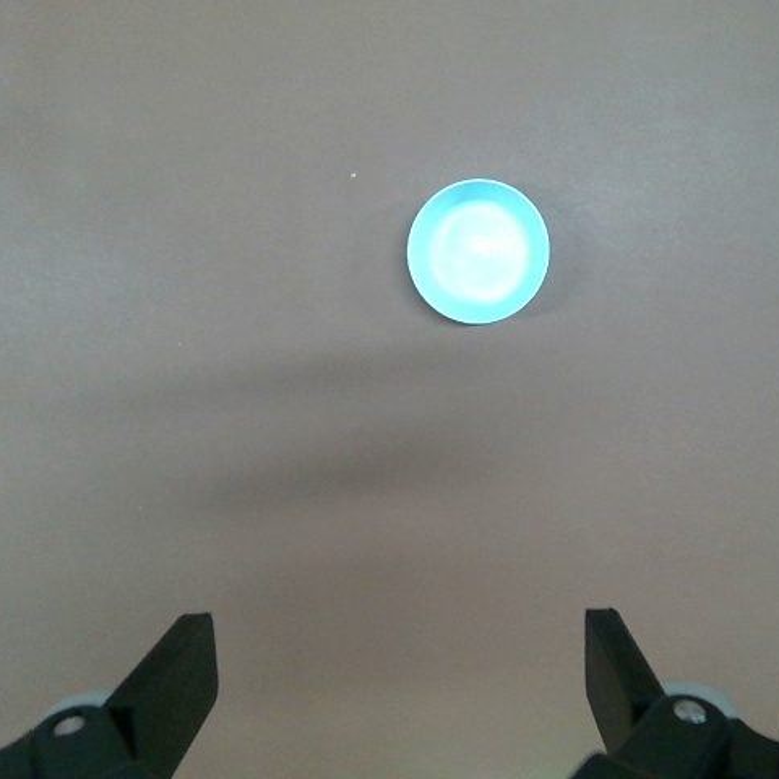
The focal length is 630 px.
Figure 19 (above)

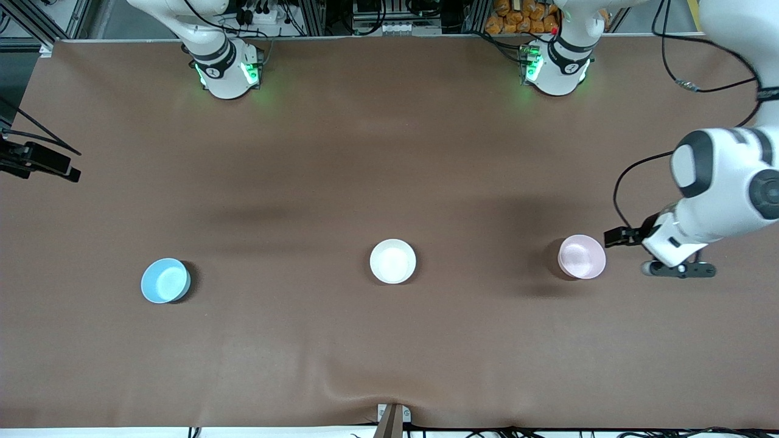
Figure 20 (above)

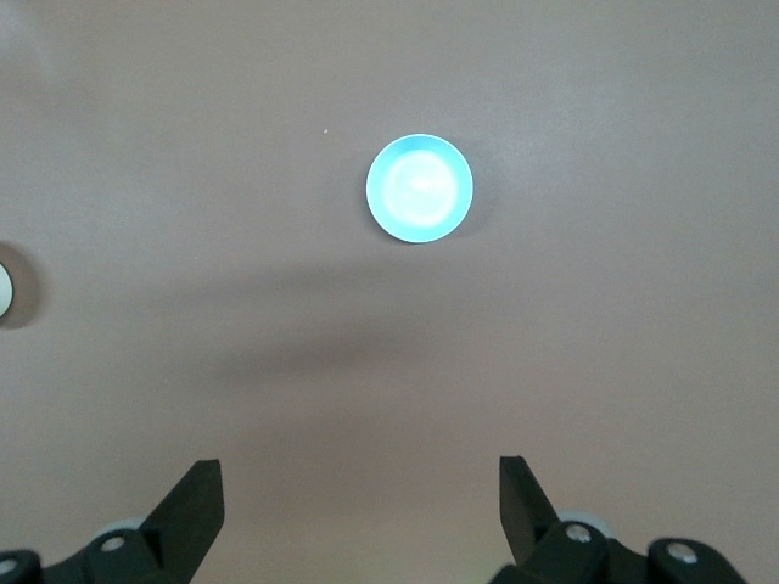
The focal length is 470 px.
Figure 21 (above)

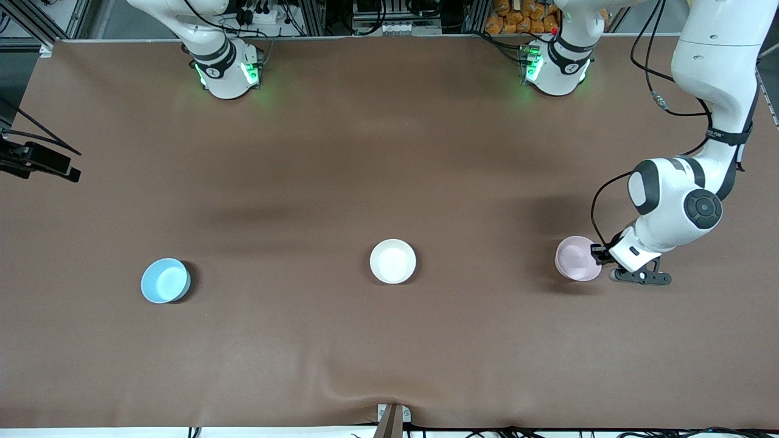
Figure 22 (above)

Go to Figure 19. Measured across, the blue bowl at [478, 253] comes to 0.13 m.
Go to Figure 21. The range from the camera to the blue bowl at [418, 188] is 0.57 m.
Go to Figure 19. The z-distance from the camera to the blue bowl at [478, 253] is 0.57 m.
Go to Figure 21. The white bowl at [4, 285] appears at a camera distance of 0.62 m.
